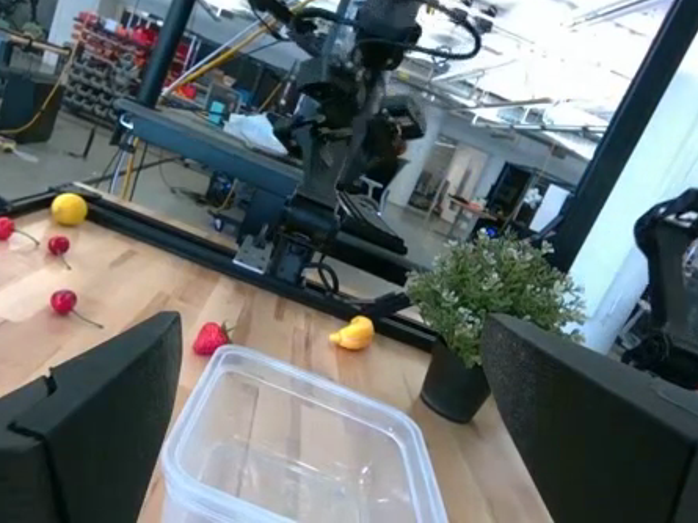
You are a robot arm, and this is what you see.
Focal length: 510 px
fingertip plane to the tupperware near (x=300, y=445) = 23.1 centimeters
end effector line-up move for the tupperware near (x=300, y=445) = Left 0.1 centimeters and down 23.4 centimeters
